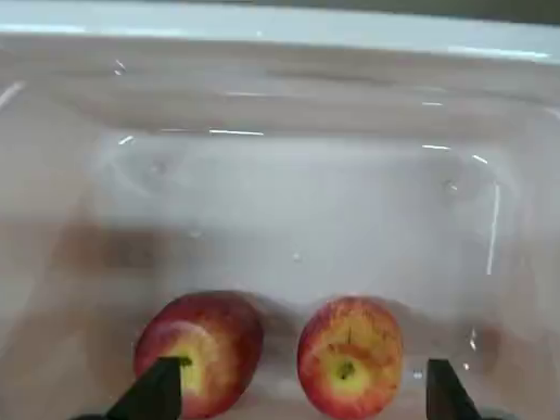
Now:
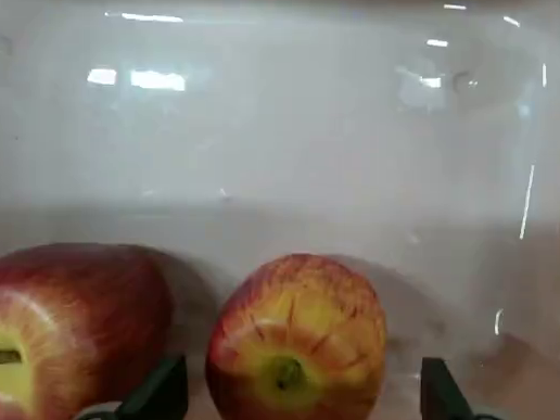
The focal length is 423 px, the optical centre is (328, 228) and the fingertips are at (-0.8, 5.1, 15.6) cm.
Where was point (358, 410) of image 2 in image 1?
[388, 392]
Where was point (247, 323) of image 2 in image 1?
[324, 342]
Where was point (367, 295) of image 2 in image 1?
[391, 324]
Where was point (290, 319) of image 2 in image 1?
[349, 339]
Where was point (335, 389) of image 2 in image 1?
[375, 380]
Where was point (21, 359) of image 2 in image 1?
[192, 363]
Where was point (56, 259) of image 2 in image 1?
[209, 305]
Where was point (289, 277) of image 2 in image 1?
[345, 314]
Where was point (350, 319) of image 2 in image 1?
[382, 339]
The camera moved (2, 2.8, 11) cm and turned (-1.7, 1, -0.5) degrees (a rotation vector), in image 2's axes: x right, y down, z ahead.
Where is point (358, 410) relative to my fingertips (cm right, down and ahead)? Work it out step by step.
Same point in image 1: (388, 392)
Lens distortion: small
Without the rotation = (388, 392) rotated by (1.7, -1, 0.5) degrees = (379, 378)
Shift in y = 378 - 410 = -32 px
Pixels from centre = 378 - 228 = 150 px
Depth = (focal length * move down - pixels from centre * move ahead) / shift = (423 * 2.8 - 150 * 11) / (-32) = (1184.4 - 1650) / (-32) = -465.6 / (-32) = 14.6 cm
Right of the camera = (x - centre x) * depth / focal length = (358 - 328) * 14.6 / 423 = 1.0 cm
Down from the camera = (y - centre y) * depth / focal length = (410 - 228) * 14.6 / 423 = 6.3 cm
From the fingertips = (right, down, depth) - fingertips = (1.0, 6.3, 14.6) - (-0.8, 5.1, 15.6) = (1.8, 1.2, -1.0) cm
Between the fingers? maybe
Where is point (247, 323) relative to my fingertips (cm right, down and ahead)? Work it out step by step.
Same point in image 1: (324, 342)
Lens distortion: small
Without the rotation = (324, 342) rotated by (1.7, -1, 0.5) degrees = (316, 329)
Shift in x = 316 - 247 = 69 px
Pixels from centre = 316 - 328 = -12 px
Depth = (focal length * move right - pixels from centre * move ahead) / shift = (423 * 2 - (-12) * 11) / 69 = (846 - (-132)) / 69 = 978 / 69 = 14.2 cm
Right of the camera = (x - centre x) * depth / focal length = (247 - 328) * 14.2 / 423 = -2.7 cm
Down from the camera = (y - centre y) * depth / focal length = (323 - 228) * 14.2 / 423 = 3.2 cm
From the fingertips = (right, down, depth) - fingertips = (-2.7, 3.2, 14.2) - (-0.8, 5.1, 15.6) = (-1.9, -1.9, -1.4) cm
Between the fingers? no
